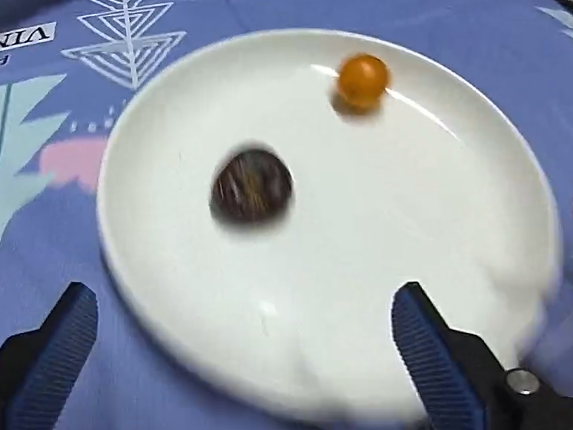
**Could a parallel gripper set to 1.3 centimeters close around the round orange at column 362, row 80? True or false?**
false

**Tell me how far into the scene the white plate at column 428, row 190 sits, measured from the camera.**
26.2 centimeters

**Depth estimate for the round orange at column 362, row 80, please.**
28.6 centimeters

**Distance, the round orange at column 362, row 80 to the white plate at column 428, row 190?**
8.3 centimeters

